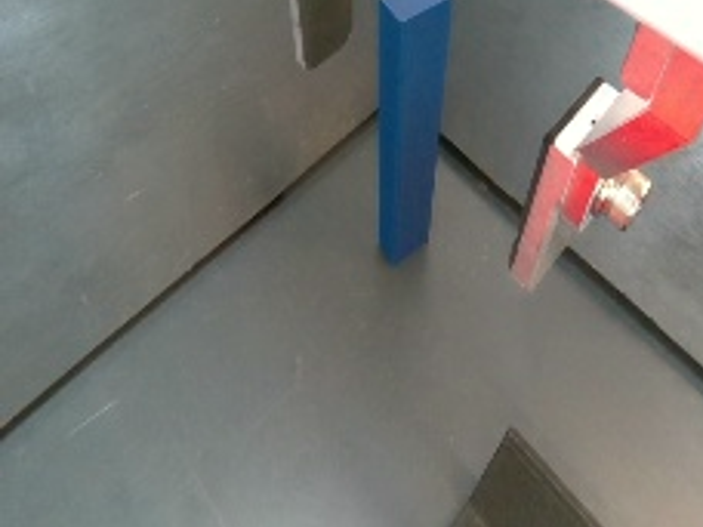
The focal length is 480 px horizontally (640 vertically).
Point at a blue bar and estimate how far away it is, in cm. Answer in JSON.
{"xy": [414, 16], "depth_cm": 22.4}
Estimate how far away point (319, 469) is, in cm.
27.6
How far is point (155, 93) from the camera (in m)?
0.313
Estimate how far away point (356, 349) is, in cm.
31.1
